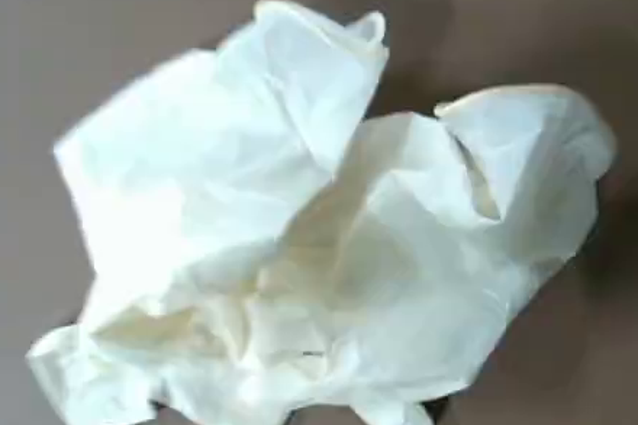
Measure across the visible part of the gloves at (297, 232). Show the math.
Real size ≈ 15.8 cm
Edge pixels: (75, 204), (562, 266)
Size in the image = √((562 − 75)² + (266 − 204)²) = 491 px
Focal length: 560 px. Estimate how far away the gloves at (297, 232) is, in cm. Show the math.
Depth = focal length × real size ÷ size in the image = 560 × 15.8 ÷ 491 = 18.0 cm
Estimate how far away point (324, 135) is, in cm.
15.8
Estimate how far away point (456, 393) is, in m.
0.200
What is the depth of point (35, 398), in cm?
19.2
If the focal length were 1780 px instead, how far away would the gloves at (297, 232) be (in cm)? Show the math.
Depth = focal length × real size ÷ size in the image = 1780 × 15.8 ÷ 491 = 57.3 cm
